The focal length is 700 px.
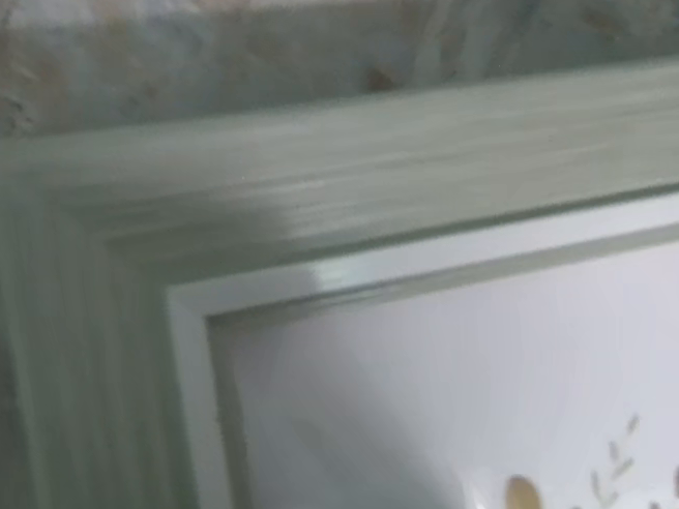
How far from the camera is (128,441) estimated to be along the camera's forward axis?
75 millimetres

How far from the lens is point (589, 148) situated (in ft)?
0.296

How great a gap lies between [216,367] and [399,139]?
3.3 centimetres

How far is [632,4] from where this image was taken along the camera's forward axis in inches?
4.64

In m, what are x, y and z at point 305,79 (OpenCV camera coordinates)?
(-0.005, -0.024, 0.102)

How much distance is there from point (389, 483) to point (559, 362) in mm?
29

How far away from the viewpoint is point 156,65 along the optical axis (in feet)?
0.312

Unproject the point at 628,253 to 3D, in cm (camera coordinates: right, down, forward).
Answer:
(4.1, 0.0, 10.2)

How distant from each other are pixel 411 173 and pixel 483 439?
38mm

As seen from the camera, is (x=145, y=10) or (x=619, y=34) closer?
(x=145, y=10)

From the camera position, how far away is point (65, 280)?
0.234 feet

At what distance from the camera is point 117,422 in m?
0.074

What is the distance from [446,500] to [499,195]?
0.130ft

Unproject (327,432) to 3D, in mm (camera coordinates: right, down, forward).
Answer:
(-2, 22, 90)

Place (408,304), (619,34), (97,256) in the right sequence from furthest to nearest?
(619,34), (408,304), (97,256)

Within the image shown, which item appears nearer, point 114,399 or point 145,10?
point 114,399

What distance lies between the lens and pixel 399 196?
0.271 feet

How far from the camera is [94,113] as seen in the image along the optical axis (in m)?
0.093

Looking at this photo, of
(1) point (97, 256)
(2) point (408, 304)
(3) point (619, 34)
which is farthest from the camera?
(3) point (619, 34)

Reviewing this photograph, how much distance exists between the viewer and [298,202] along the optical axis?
7.9 centimetres

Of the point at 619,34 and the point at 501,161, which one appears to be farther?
the point at 619,34
